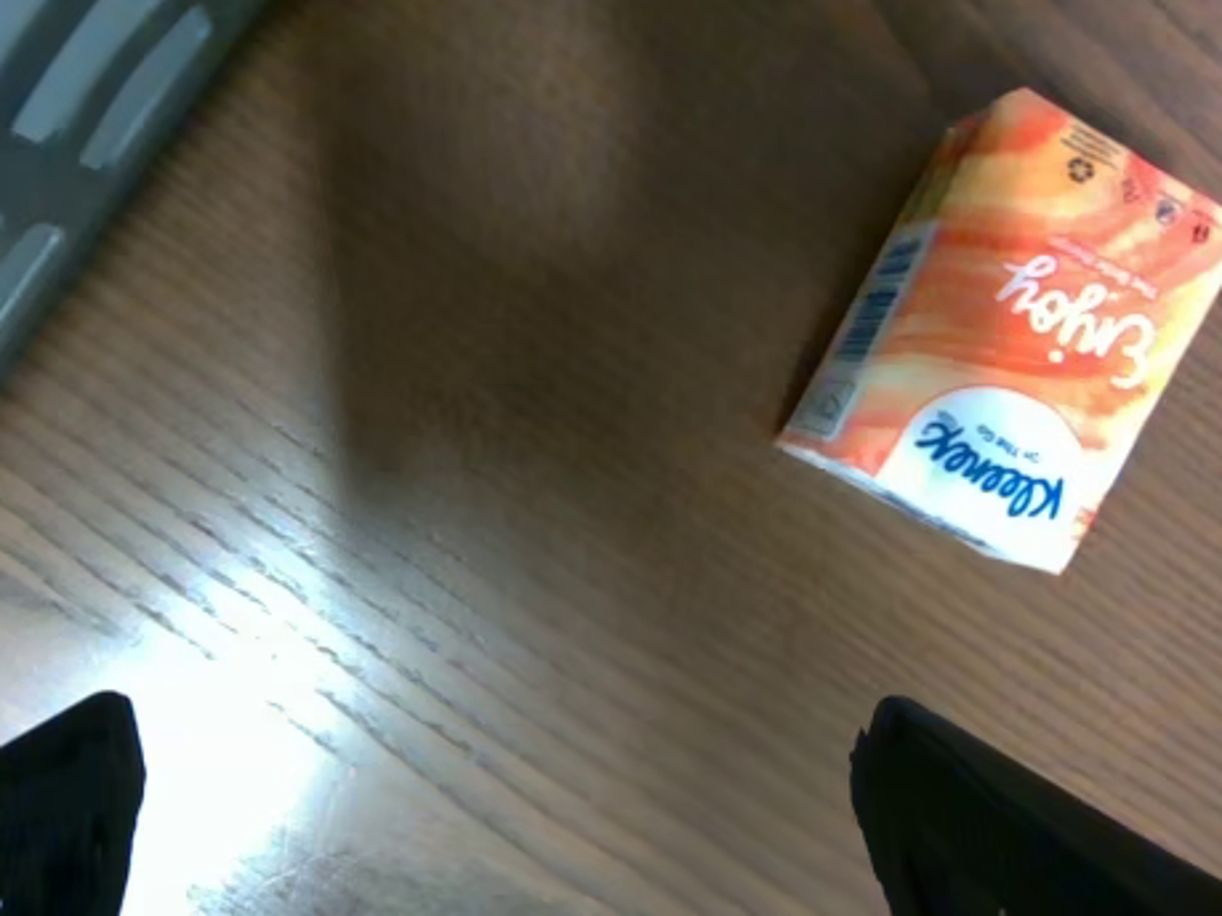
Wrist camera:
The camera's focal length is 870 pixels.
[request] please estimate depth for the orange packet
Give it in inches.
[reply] 6.0 in
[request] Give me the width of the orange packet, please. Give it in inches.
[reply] 2.1 in
